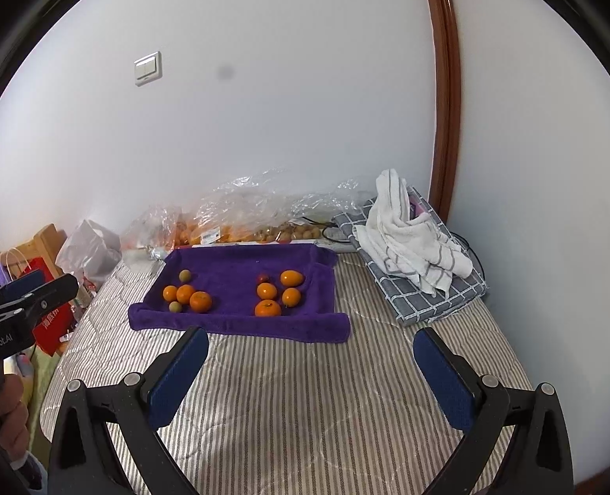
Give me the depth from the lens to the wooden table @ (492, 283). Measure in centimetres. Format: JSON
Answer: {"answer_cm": null}
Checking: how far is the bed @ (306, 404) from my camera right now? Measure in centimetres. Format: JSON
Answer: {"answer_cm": 26.6}
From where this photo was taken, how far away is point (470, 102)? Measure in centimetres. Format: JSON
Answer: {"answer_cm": 42.5}
